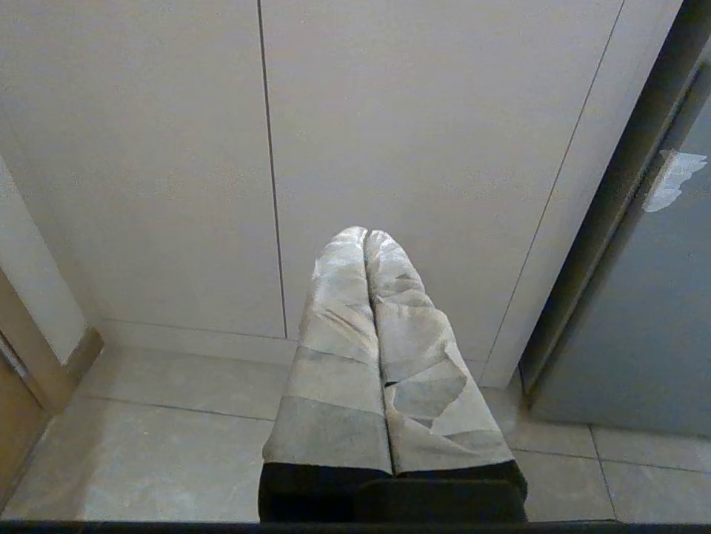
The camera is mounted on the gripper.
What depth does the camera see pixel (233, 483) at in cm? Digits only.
93.1
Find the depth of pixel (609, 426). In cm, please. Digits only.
108.5
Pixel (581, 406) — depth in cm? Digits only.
104.5
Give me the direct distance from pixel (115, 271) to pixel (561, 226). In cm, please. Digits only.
87.1
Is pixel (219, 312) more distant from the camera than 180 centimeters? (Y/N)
N
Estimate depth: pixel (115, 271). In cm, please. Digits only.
98.9
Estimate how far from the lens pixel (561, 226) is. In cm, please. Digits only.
82.1
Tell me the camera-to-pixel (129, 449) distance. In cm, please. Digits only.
98.2
